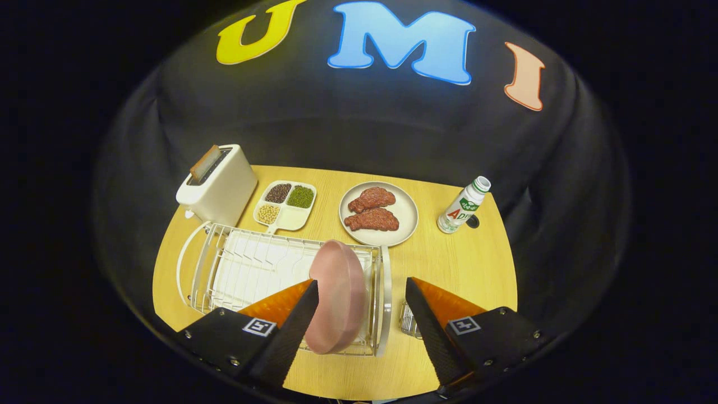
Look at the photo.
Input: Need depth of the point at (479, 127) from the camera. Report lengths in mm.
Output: 376
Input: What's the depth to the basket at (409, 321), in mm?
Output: 269
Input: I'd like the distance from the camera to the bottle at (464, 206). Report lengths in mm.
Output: 340
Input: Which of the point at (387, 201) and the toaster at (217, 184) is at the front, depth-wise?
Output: toaster at (217, 184)
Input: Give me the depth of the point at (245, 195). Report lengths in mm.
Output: 423
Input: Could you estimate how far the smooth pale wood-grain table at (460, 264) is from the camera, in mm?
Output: 378
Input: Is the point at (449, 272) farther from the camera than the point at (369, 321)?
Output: Yes.
